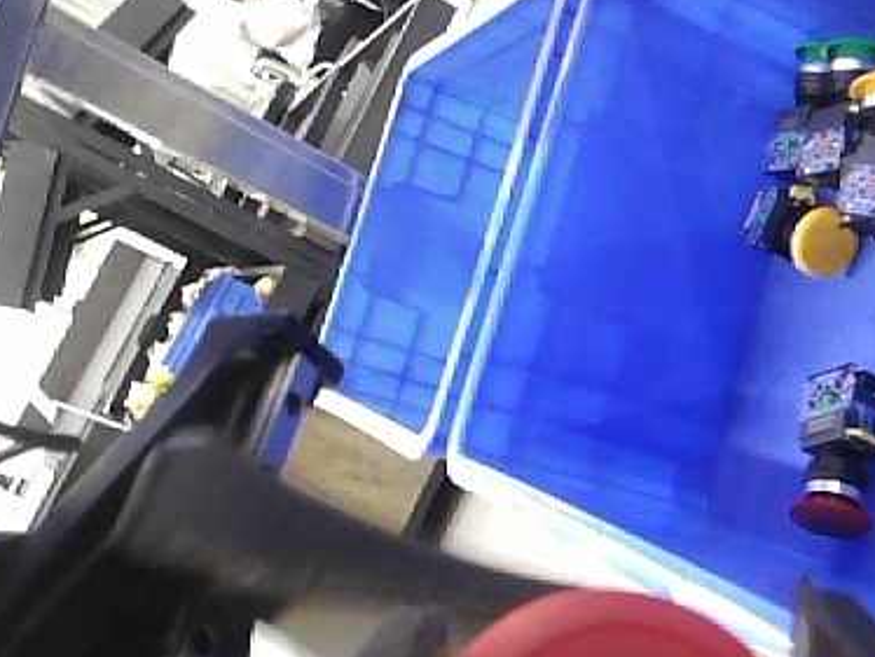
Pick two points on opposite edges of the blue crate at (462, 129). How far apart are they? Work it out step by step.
Actual size ≈ 32.0 cm
Edges: (369, 431), (498, 13)
Size in pixels = √((498 − 369)² + (431 − 13)²) = 437 px
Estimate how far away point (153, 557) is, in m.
0.172
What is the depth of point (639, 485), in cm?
66.0
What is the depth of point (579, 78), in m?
0.631
